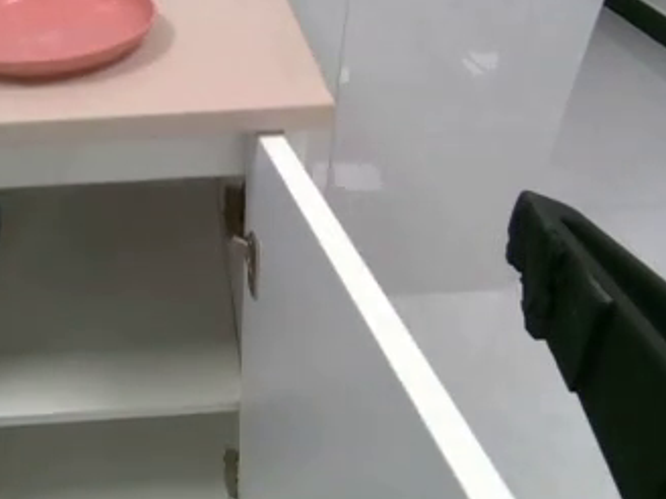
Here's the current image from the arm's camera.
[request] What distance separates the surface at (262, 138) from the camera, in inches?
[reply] 16.7 inches.
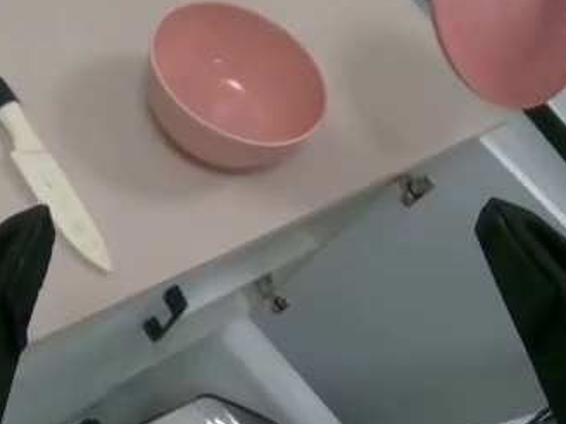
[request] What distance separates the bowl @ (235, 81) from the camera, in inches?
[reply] 20.4 inches.
